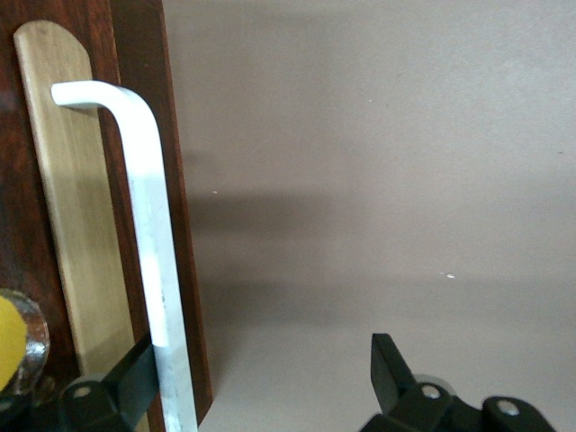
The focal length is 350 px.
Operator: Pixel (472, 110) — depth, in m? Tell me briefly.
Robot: That's 0.230 metres.
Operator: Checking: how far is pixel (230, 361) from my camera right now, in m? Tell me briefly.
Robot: I'd say 0.313 metres.
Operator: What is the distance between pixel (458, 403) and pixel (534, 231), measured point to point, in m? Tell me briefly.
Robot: The distance is about 0.184 metres.
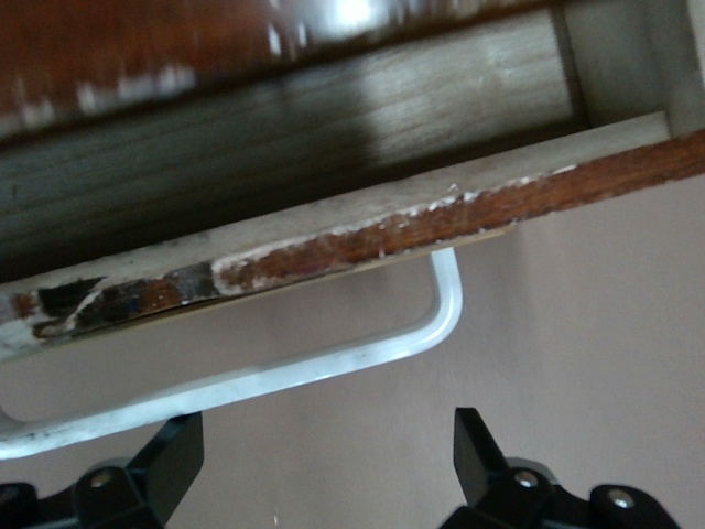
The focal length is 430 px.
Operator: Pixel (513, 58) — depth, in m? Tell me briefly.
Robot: That's 0.158 metres.
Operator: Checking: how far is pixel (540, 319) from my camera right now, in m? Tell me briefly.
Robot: I'd say 0.292 metres.
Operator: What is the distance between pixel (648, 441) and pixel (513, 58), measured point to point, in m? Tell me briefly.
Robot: The distance is about 0.282 metres.
